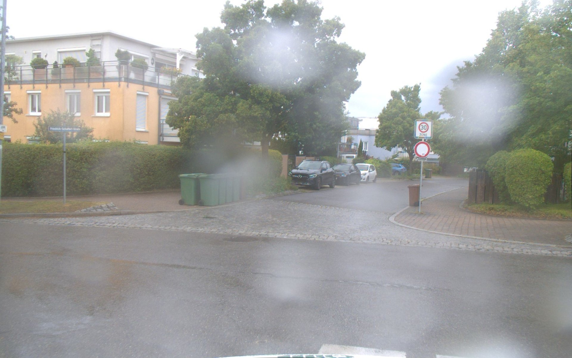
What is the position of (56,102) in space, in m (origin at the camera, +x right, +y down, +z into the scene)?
(-14.19, -4.26, 29.13)

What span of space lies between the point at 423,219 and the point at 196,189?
313 inches

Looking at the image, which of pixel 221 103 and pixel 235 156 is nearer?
pixel 221 103

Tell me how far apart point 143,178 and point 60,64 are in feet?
49.5

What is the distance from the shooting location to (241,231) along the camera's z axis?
37.8 feet

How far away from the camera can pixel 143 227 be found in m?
12.3

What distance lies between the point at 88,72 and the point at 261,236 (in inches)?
825

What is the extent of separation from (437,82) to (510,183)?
4540 mm

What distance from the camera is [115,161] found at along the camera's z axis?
821 inches

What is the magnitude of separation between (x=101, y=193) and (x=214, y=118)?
6.02 metres

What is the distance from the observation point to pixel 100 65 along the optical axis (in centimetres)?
2963

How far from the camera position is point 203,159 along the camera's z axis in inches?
913

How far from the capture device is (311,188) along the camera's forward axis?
27.5m

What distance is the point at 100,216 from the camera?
14.2m

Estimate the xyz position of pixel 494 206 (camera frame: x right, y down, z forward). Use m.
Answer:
(8.07, 1.15, 19.06)

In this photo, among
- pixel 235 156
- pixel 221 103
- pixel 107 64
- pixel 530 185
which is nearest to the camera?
pixel 530 185

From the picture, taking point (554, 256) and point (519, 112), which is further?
point (519, 112)

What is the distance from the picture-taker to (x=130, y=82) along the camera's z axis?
88.7ft

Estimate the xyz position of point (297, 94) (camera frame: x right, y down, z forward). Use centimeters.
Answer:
(31, -337, 2086)

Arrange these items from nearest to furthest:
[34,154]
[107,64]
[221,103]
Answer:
[221,103]
[34,154]
[107,64]

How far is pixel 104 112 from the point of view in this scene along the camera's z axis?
32294 millimetres

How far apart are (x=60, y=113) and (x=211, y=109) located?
10091 millimetres
